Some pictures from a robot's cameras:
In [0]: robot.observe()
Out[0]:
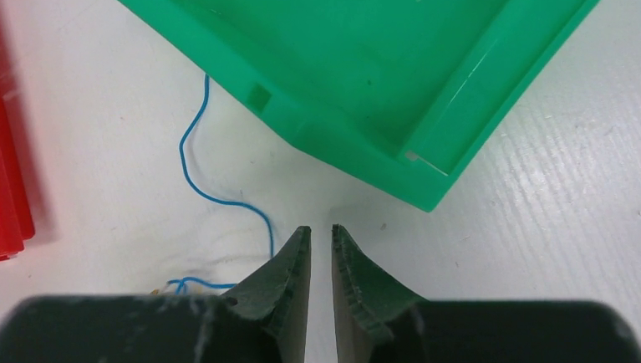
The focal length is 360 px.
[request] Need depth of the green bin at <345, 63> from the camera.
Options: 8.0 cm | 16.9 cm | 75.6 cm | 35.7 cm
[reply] 16.9 cm
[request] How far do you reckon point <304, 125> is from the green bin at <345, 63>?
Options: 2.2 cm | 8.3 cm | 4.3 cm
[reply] 8.3 cm
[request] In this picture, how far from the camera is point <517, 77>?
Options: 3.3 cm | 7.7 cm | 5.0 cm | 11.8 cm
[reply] 11.8 cm
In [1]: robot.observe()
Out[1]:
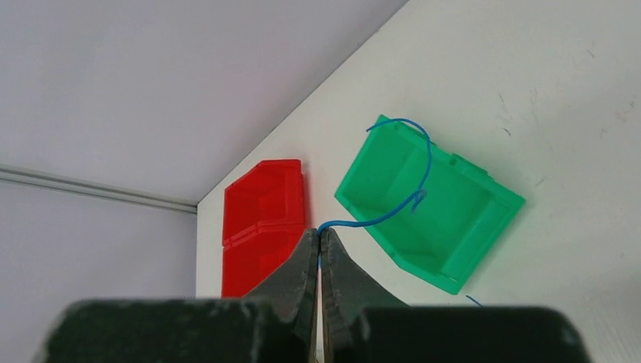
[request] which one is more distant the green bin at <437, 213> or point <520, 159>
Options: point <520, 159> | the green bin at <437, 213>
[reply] the green bin at <437, 213>
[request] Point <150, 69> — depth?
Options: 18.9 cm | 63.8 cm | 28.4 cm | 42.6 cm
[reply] 63.8 cm
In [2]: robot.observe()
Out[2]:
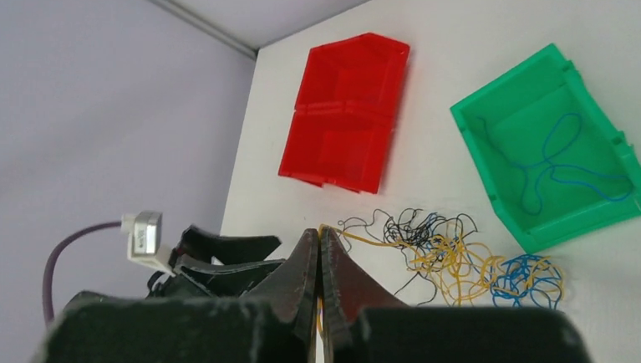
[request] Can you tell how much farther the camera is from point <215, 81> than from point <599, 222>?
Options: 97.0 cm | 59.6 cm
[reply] 59.6 cm
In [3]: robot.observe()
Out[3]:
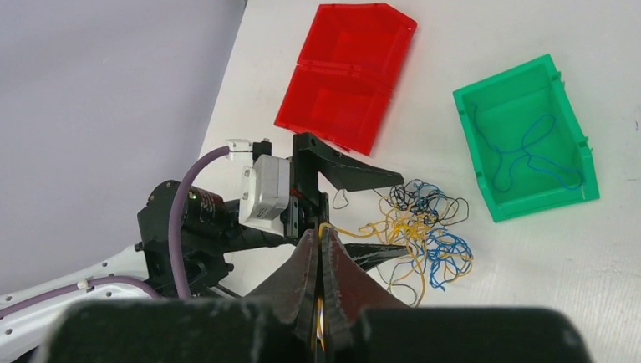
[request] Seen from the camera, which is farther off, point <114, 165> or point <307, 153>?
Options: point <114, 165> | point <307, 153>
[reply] point <114, 165>
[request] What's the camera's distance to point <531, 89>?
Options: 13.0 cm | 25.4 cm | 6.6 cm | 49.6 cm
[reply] 49.6 cm
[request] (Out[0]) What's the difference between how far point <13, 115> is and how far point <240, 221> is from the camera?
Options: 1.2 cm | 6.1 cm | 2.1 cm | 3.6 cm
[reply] 6.1 cm
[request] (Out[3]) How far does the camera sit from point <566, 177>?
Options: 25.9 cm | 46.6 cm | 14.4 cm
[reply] 46.6 cm
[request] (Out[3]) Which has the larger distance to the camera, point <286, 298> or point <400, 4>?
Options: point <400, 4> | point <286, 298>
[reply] point <400, 4>
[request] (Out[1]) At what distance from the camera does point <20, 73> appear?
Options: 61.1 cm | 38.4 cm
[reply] 61.1 cm
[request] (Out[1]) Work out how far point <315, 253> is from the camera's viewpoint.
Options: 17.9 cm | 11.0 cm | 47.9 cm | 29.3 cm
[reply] 11.0 cm
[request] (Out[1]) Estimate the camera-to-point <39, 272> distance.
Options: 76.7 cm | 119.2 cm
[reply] 76.7 cm
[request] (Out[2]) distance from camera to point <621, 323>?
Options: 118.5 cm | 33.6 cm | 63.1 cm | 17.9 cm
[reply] 33.6 cm
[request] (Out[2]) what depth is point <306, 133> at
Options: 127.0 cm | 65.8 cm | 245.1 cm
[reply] 65.8 cm
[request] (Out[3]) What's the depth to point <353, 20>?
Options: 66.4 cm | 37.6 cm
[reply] 66.4 cm
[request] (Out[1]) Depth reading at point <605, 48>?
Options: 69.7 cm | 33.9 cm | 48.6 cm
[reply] 33.9 cm
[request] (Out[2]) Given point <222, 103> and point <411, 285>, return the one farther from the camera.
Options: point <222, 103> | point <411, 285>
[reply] point <222, 103>
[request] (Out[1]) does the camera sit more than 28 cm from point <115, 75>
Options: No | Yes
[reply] Yes
